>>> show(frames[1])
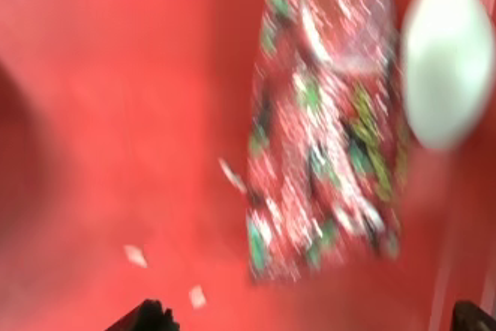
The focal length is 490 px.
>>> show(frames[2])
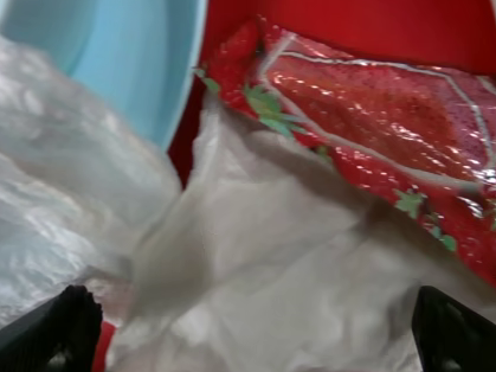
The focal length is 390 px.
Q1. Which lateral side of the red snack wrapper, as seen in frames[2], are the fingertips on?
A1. left

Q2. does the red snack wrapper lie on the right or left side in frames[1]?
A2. right

